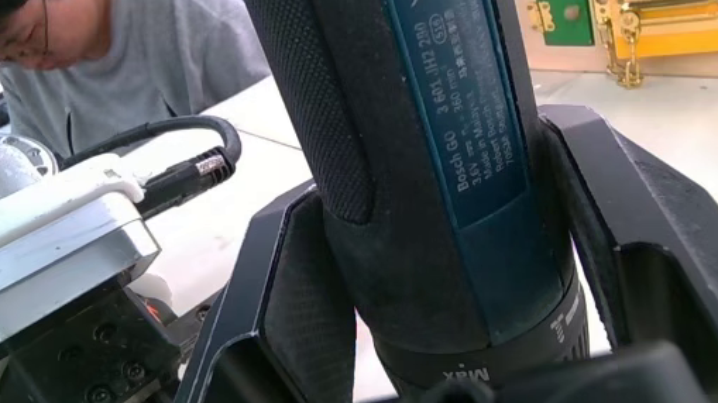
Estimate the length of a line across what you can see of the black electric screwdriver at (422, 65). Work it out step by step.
Real span: about 3.0 cm
Opposite edges: (291, 113), (518, 31)
Span in pixels = sqrt((518 - 291)^2 + (113 - 31)^2) = 241 px
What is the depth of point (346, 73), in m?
0.06
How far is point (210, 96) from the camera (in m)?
0.89
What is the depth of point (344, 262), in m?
0.08
